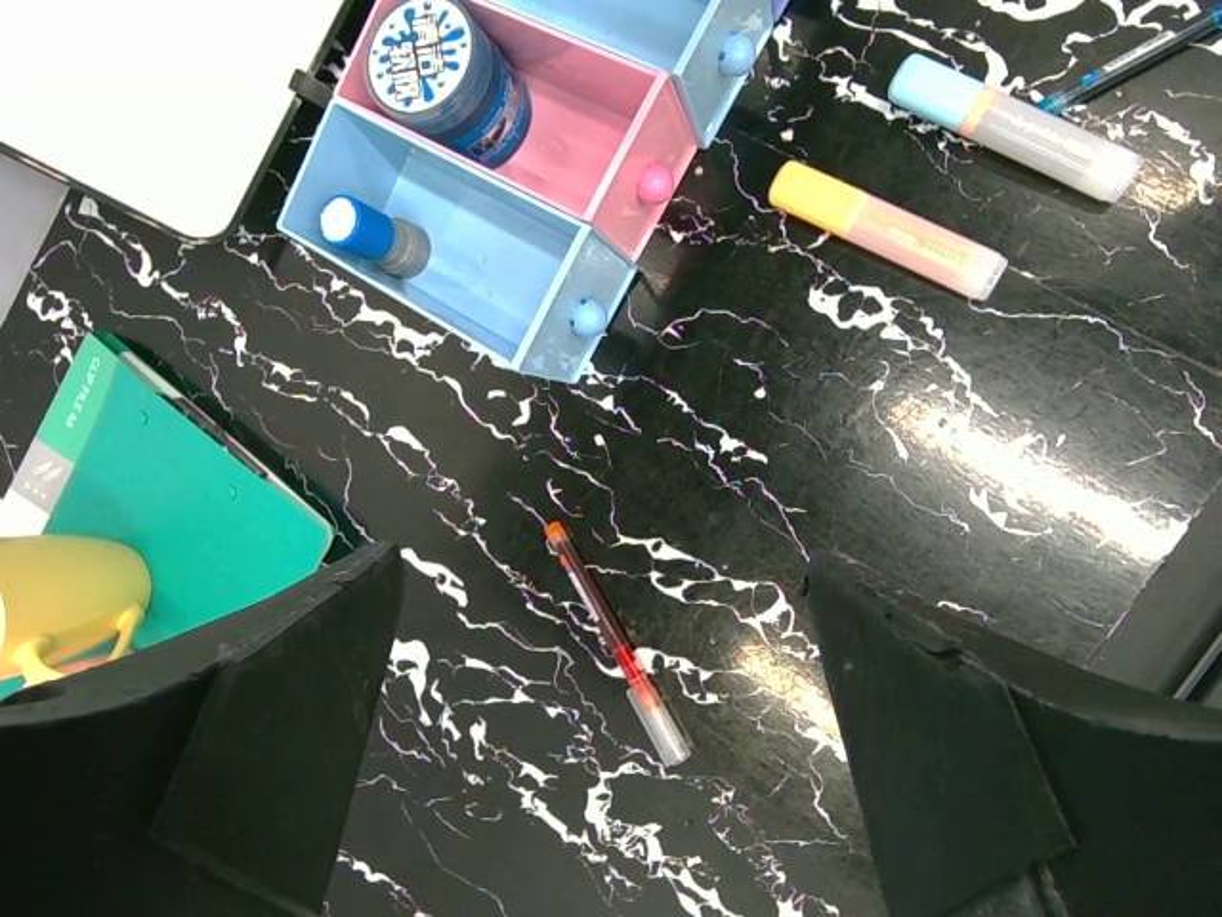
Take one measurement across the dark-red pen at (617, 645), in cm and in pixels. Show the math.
True size ~ 14.3 cm
Endpoints: (552, 522), (681, 763)
Size in the image = sqrt((681 - 552)**2 + (763 - 522)**2) = 273 px
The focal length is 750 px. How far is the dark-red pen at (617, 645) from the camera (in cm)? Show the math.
Depth = focal length * true size / size in the image = 750 * 14.3 / 273 = 39.3 cm
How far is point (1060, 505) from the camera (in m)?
0.346
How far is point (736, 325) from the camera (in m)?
0.393
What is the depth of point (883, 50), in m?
0.378
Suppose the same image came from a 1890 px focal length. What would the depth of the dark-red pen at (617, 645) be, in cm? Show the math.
Depth = focal length * true size / size in the image = 1890 * 14.3 / 273 = 99.0 cm
